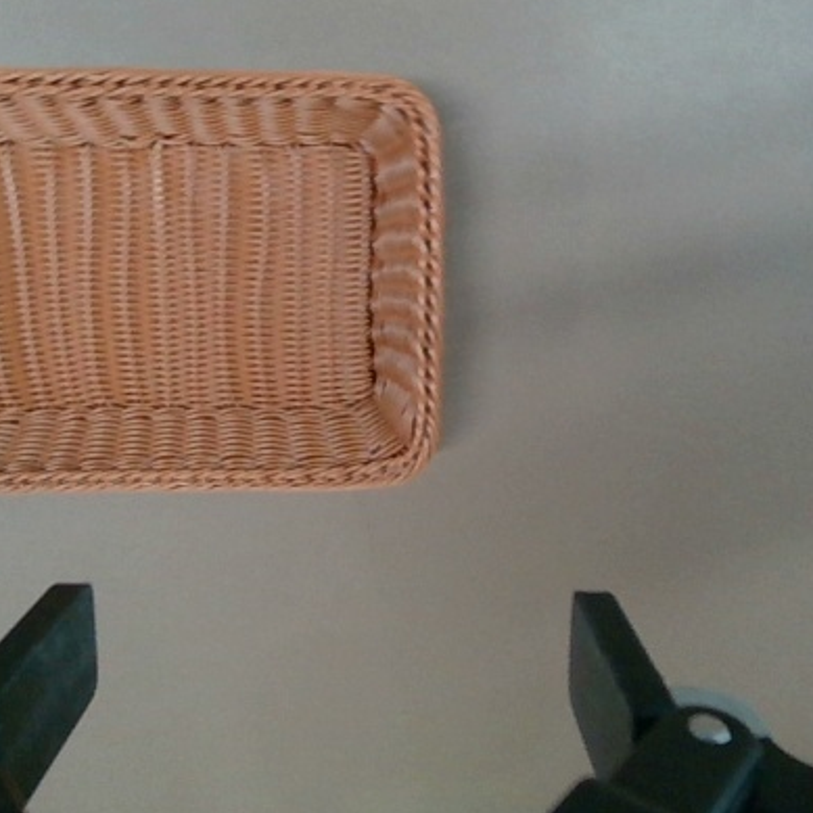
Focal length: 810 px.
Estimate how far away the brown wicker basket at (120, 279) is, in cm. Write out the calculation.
Actual span ≈ 24.4 cm
Opposite edges: (131, 72), (131, 488)
Apparent span = 488 - 72 = 416 px
Depth = focal length · actual span / apparent span = 810 · 24.4 / 416 = 47.5 cm
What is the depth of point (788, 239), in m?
0.557
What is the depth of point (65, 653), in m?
0.138
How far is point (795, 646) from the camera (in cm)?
61.9
